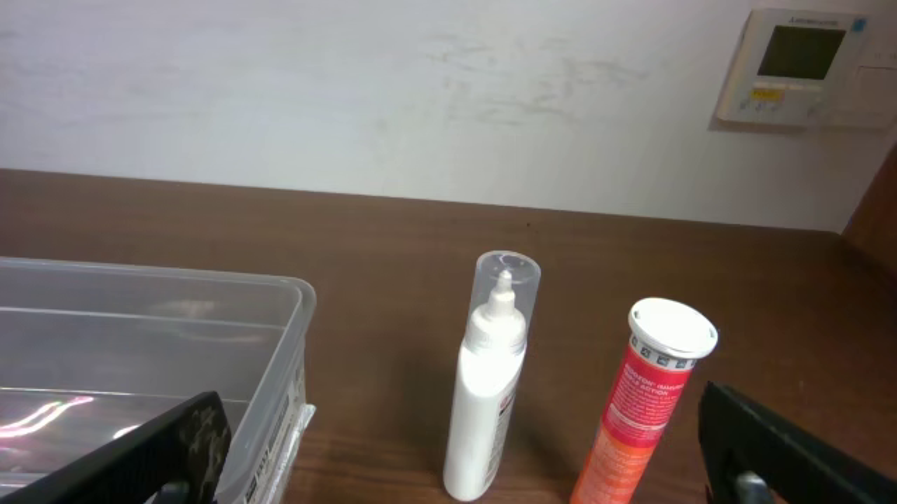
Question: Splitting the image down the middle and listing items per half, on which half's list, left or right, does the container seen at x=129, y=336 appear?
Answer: left

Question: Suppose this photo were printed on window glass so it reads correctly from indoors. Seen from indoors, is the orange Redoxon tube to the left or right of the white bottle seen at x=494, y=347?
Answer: right

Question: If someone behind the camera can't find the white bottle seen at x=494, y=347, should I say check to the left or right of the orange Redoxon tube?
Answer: left

